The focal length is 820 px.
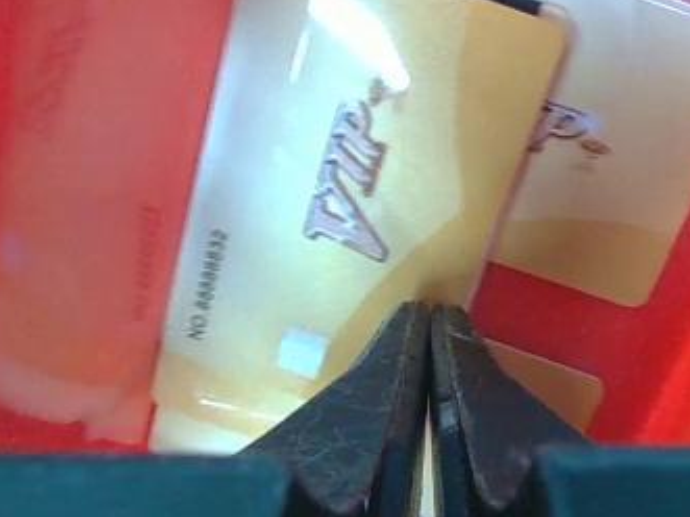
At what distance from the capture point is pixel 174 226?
0.160 metres

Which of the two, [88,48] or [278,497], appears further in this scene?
[88,48]

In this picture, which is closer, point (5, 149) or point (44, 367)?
point (5, 149)

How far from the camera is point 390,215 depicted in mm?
155

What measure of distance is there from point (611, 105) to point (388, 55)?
0.135 feet

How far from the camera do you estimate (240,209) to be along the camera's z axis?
0.160 m

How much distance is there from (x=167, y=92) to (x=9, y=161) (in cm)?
3.5

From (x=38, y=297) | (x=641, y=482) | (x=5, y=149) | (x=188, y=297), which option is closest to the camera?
(x=641, y=482)

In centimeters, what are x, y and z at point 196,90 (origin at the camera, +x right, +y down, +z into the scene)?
(-2.6, -3.0, 14.7)

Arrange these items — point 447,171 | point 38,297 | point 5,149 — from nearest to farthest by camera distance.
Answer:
point 5,149 → point 38,297 → point 447,171

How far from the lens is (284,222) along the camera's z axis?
160mm

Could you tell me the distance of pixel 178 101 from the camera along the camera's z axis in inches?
5.62

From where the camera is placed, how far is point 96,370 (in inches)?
6.11

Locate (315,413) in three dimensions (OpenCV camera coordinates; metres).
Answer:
(-0.003, 0.017, 0.094)

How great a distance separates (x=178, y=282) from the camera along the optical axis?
17.0cm

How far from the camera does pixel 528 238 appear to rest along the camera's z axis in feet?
0.510

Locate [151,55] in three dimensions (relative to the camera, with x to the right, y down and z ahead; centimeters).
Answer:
(-3.0, -3.1, 12.9)

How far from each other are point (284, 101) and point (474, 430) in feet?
0.271

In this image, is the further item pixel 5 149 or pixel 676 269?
pixel 676 269

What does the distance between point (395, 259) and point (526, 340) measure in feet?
0.105

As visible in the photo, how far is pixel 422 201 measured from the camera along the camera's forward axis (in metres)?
0.153

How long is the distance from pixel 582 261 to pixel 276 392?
0.228 ft
